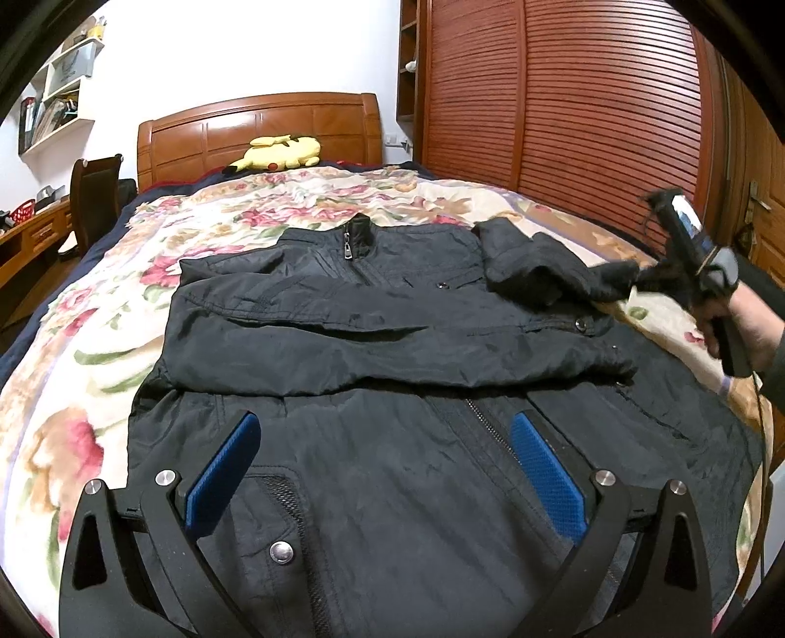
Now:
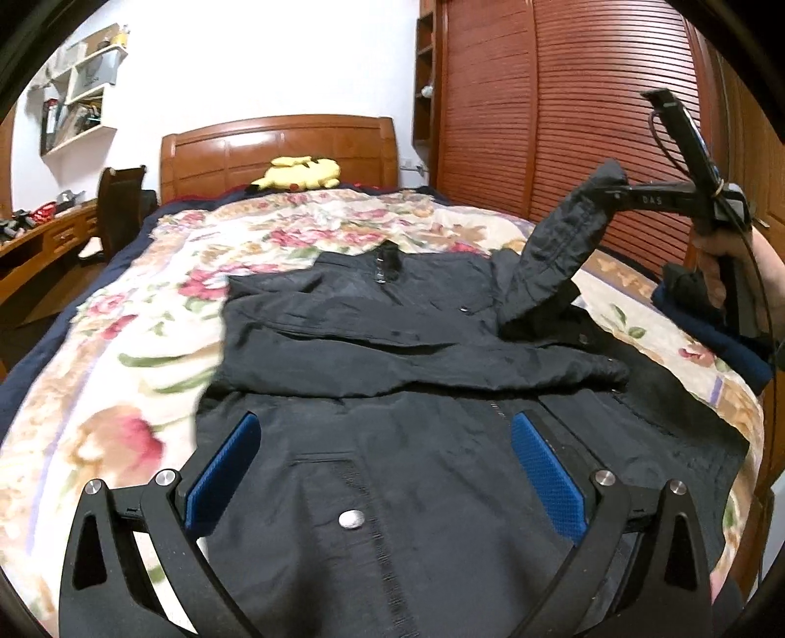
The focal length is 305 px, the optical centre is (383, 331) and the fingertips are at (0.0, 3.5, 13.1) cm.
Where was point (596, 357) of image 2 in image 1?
[599, 343]
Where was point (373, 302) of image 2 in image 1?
[336, 281]
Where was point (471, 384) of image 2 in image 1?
[440, 380]
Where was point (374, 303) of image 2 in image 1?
[336, 282]
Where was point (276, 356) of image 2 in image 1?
[220, 347]
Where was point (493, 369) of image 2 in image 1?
[472, 359]
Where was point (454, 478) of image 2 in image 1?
[411, 504]
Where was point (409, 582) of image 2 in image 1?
[347, 634]
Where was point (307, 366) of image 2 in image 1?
[251, 358]
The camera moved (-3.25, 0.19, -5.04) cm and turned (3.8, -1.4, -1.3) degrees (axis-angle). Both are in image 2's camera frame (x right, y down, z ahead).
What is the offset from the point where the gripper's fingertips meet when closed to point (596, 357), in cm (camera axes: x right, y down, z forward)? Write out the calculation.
Same point in image 1: (599, 343)
Lens distortion: too large to triangulate
Estimated depth ≈ 26.8 cm
Right of the camera ≈ 23.0 cm
Down from the camera ≈ 2.8 cm
From the fingertips = (right, down, depth) − fingertips = (23.0, 2.8, 26.8) − (0.0, 3.5, 13.1) = (23.0, -0.7, 13.7) cm
Between the fingers? no
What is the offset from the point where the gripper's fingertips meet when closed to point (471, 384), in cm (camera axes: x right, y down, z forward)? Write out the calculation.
Same point in image 1: (440, 380)
Lens distortion: too large to triangulate
Estimated depth ≈ 26.0 cm
Right of the camera ≈ 7.8 cm
Down from the camera ≈ 4.7 cm
From the fingertips = (right, down, depth) − fingertips = (7.8, 4.7, 26.0) − (0.0, 3.5, 13.1) = (7.8, 1.2, 12.9) cm
Between the fingers? no
